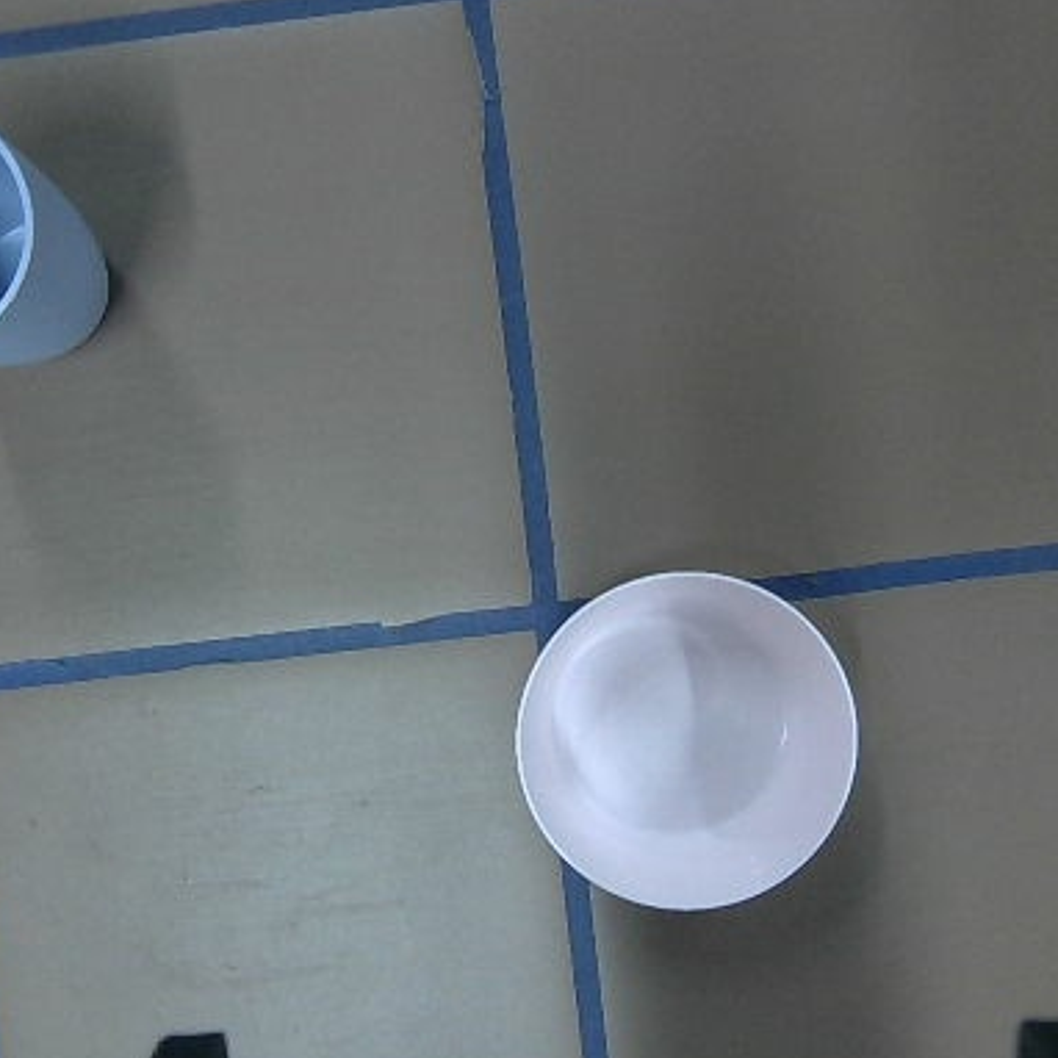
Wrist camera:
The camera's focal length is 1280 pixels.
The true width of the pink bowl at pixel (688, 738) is 5 inches.
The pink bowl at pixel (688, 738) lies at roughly 19 inches from the camera.
